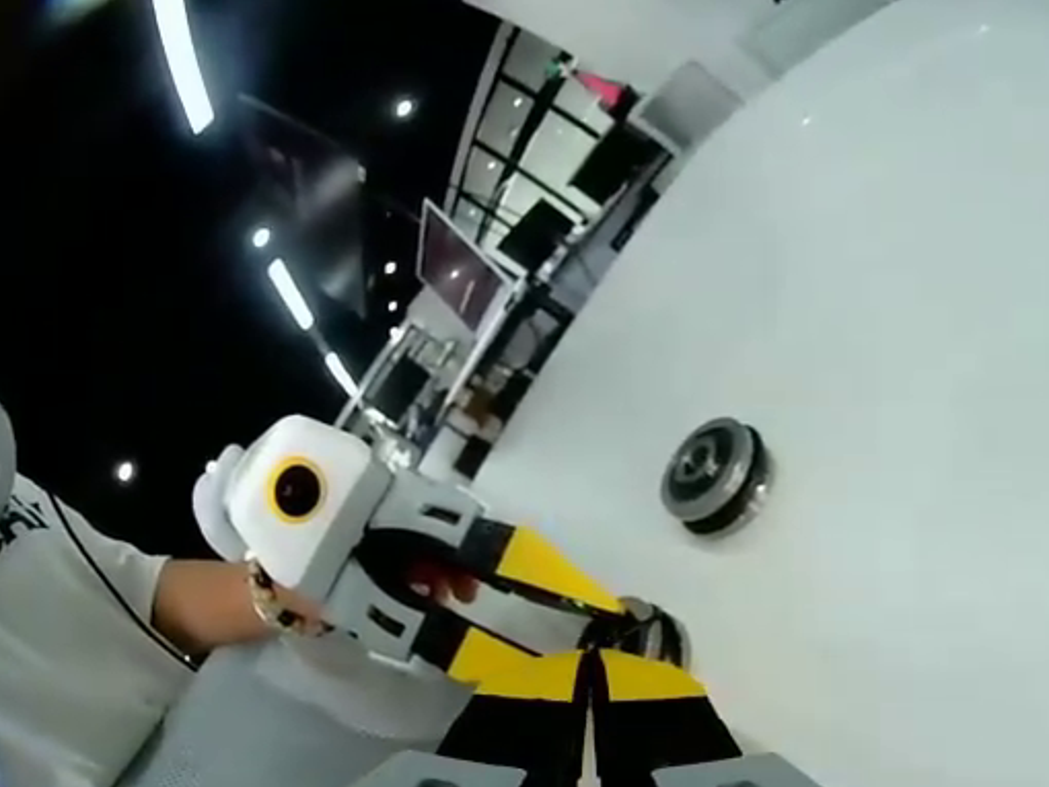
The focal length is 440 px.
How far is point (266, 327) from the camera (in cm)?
293.3
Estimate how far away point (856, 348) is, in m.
0.140
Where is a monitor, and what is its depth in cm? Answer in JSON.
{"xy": [453, 268], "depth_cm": 80.5}
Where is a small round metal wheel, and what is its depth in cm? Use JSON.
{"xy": [714, 479], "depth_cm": 14.1}
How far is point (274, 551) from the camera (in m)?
0.141
